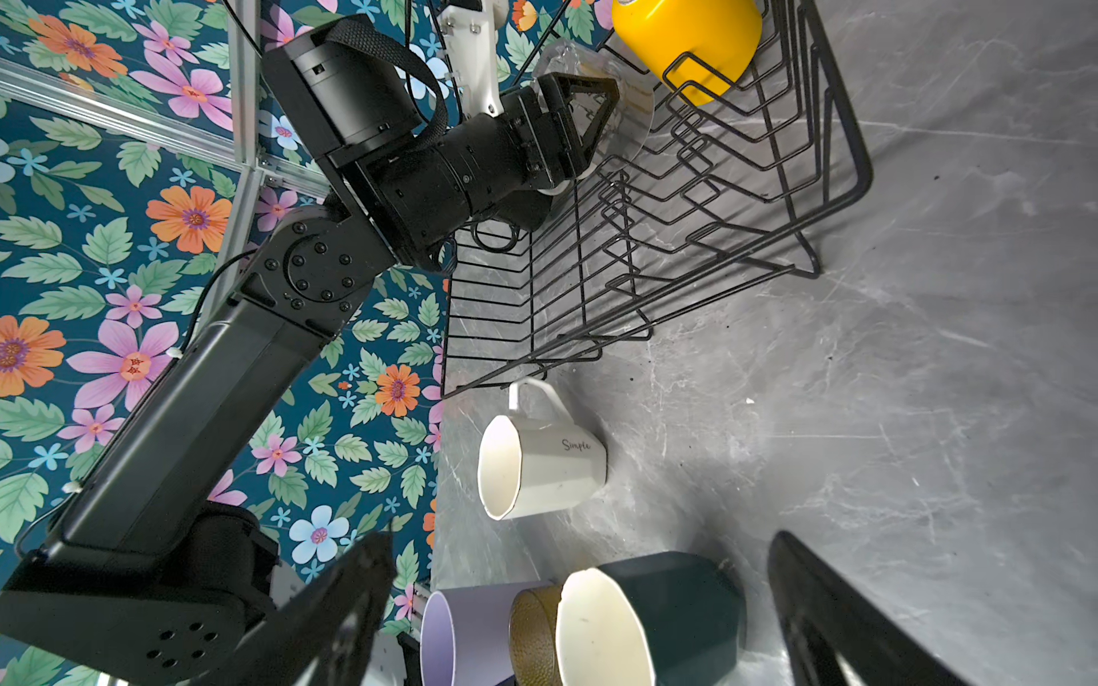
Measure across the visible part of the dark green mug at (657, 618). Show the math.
Real size ~ 12.2 cm
Edge pixels: (556, 618), (744, 618)
Size in pixels = 744 - 556 = 188 px
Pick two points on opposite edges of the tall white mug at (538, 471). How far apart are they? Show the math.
Real size ~ 10.7 cm
Edge pixels: (492, 420), (571, 508)
Size in pixels = sqrt((571 - 492)**2 + (508 - 420)**2) = 118 px
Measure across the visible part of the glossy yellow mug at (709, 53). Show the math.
Real size ~ 9.7 cm
Edge pixels: (635, 53), (755, 53)
Size in pixels = 755 - 635 = 120 px
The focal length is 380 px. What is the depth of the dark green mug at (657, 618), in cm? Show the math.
Depth = focal length * real size / size in pixels = 380 * 12.2 / 188 = 24.7 cm
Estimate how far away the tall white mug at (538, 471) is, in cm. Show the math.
Depth = focal length * real size / size in pixels = 380 * 10.7 / 118 = 34.5 cm
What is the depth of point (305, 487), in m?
0.69
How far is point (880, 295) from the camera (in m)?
0.23
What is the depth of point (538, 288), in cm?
55.6
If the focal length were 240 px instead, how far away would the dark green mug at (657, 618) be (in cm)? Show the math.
Depth = focal length * real size / size in pixels = 240 * 12.2 / 188 = 15.6 cm
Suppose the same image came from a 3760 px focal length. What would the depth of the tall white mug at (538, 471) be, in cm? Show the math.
Depth = focal length * real size / size in pixels = 3760 * 10.7 / 118 = 340.9 cm
